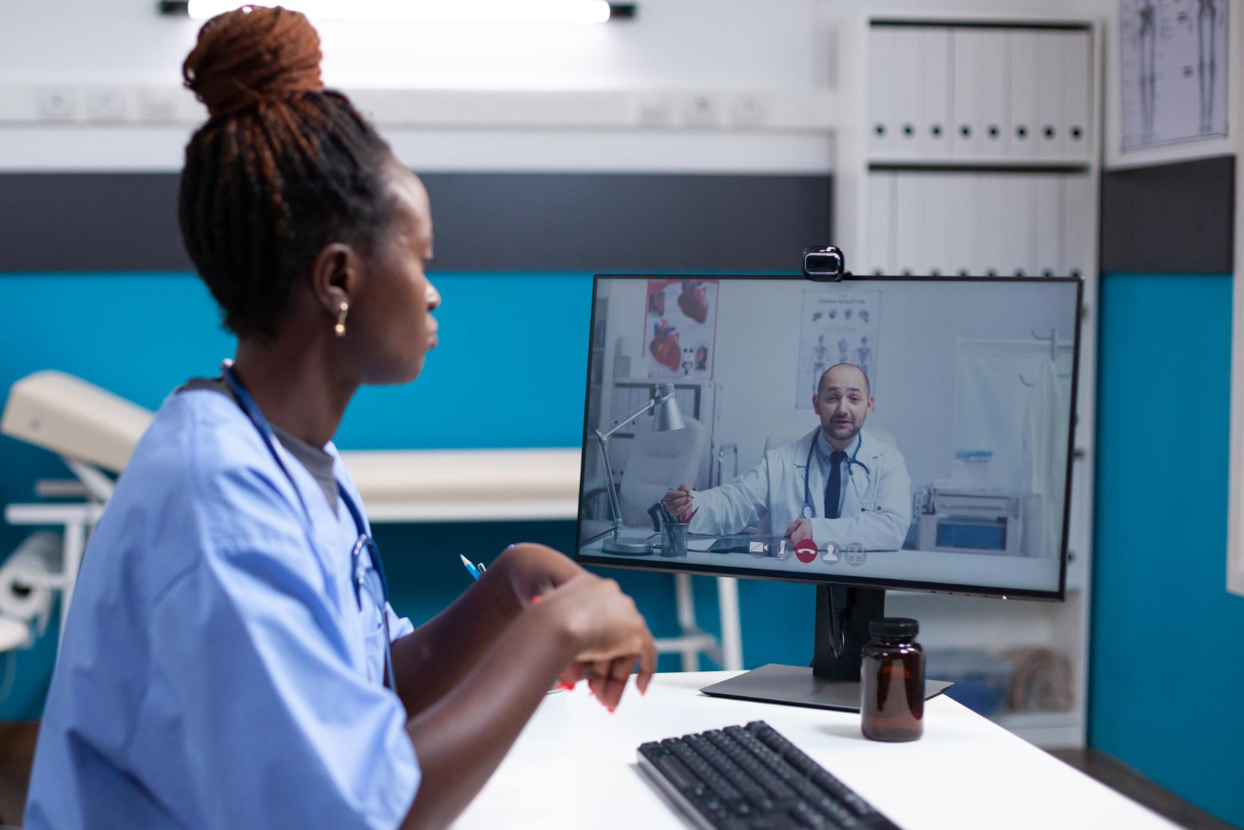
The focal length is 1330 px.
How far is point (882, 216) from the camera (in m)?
3.072
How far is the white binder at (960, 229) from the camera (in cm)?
309.4
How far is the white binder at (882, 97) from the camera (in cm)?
305.1
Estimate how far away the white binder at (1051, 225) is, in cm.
311.3
